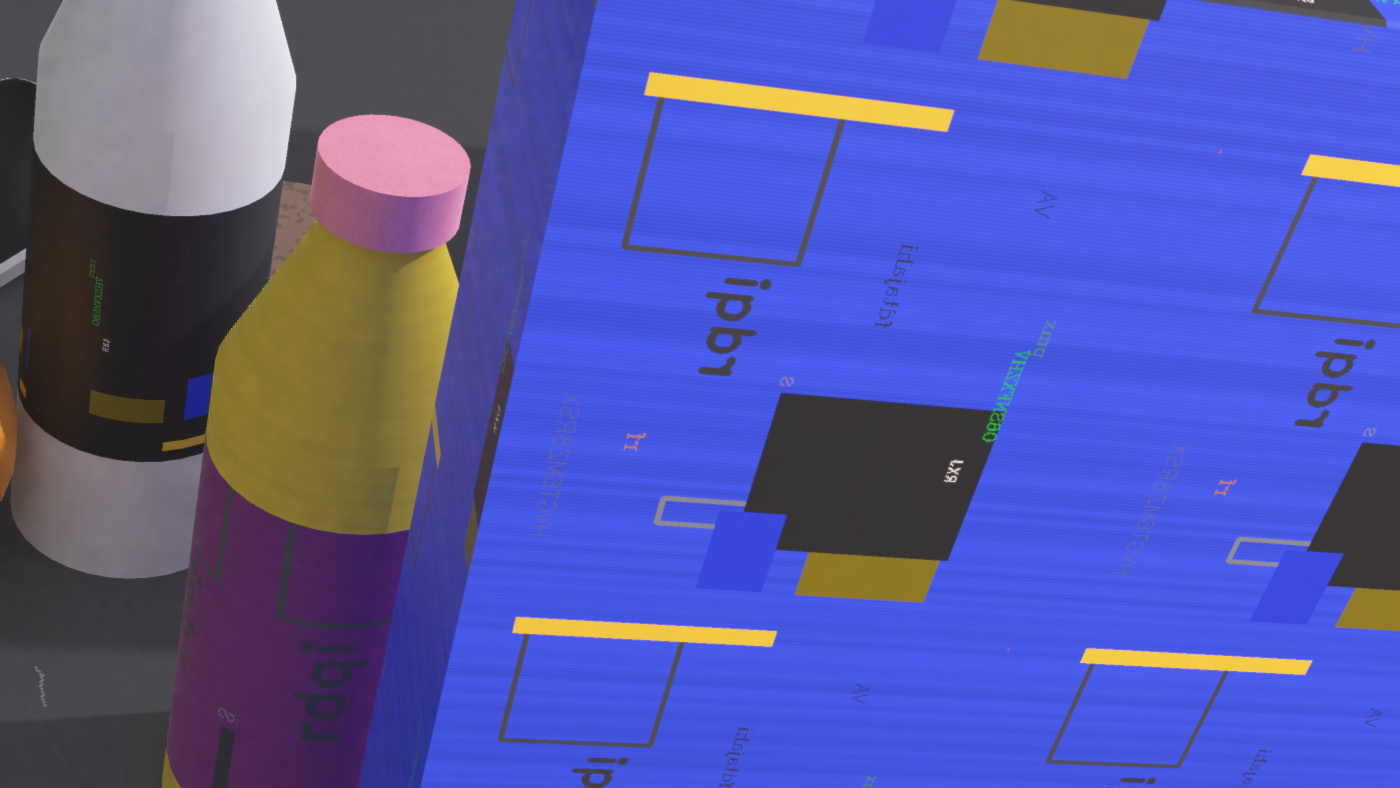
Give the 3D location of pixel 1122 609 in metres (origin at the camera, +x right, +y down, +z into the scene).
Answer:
(0.072, 0.037, 0.378)

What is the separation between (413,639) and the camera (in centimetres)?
39.6

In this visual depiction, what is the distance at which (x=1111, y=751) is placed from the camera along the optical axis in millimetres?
400

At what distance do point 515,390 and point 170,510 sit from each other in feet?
0.893

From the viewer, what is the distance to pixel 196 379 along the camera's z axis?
0.551 meters

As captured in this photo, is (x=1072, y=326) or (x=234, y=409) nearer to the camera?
(x=1072, y=326)

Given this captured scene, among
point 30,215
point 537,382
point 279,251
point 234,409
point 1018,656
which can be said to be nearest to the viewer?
point 537,382

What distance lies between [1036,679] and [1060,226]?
96 mm

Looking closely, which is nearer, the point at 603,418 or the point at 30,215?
the point at 603,418

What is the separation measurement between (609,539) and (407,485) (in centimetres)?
11.1

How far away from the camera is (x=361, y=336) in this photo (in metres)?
0.436

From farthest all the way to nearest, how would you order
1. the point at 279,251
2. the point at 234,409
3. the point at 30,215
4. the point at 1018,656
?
the point at 279,251
the point at 30,215
the point at 234,409
the point at 1018,656

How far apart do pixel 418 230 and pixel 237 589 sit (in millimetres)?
94

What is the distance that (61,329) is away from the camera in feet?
1.773

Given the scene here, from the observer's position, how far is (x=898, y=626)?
37.1cm

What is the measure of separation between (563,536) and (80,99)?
0.217 m

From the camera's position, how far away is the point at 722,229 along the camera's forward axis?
315 millimetres

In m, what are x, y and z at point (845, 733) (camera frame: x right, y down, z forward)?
(0.025, 0.059, 0.385)

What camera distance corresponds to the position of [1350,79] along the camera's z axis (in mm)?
317

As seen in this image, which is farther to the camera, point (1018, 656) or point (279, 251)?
point (279, 251)

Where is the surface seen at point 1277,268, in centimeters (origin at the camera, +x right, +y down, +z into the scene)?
(8.8, -1.9, 33.7)

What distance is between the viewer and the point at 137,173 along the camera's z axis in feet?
1.671
